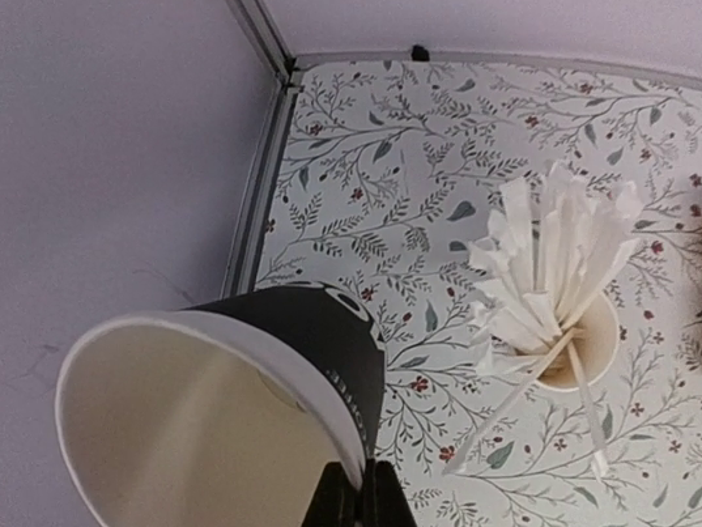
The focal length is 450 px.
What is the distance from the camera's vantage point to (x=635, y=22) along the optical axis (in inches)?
15.77

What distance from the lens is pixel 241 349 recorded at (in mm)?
84

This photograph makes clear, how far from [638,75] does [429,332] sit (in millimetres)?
424

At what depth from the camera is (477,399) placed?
0.404 m

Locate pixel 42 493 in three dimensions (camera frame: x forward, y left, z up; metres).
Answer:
(0.270, 0.251, -0.188)

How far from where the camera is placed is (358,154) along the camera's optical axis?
0.506 m

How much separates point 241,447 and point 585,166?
45.3cm

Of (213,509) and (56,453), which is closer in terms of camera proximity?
(213,509)

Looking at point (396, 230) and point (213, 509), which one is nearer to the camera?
point (213, 509)

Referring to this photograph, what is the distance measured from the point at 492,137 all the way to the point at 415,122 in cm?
9.2

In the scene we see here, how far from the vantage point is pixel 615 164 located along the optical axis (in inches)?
17.05

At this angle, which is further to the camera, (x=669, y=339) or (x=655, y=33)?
(x=655, y=33)

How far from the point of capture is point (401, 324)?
1.451ft

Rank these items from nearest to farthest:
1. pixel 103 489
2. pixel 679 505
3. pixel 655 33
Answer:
pixel 103 489
pixel 679 505
pixel 655 33

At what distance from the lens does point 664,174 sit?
1.362 feet

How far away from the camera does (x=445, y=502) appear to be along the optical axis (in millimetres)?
383

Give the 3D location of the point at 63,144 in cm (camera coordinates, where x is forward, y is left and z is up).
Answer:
(28.3, 21.9, 8.9)

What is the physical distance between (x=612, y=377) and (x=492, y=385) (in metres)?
0.124

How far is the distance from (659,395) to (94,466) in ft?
1.523

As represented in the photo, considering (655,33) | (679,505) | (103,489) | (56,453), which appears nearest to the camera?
(103,489)

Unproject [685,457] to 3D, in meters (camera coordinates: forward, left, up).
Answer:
(0.333, -0.336, -0.198)

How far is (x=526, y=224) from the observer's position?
0.724 ft

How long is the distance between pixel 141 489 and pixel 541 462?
0.377 meters
